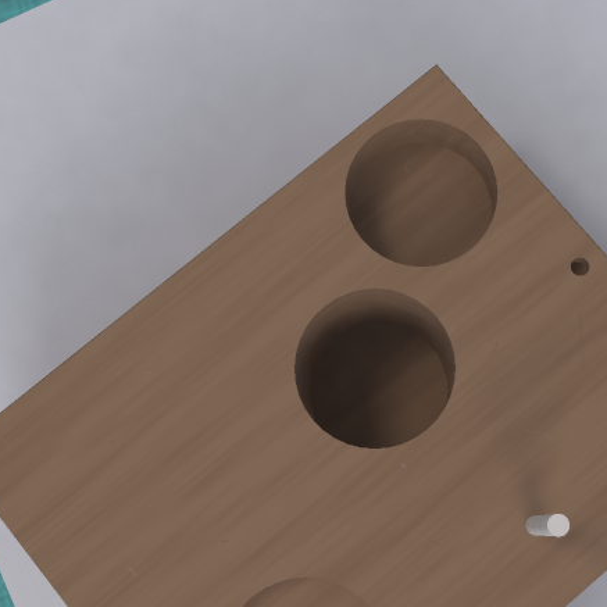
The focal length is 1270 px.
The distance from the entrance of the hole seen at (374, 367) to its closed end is 6 centimeters.
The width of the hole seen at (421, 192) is 5 centimeters.
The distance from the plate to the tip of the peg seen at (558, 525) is 5 centimeters.
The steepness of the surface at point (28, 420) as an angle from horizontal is 0°.
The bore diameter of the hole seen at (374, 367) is 5 centimeters.
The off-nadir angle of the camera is 11°.
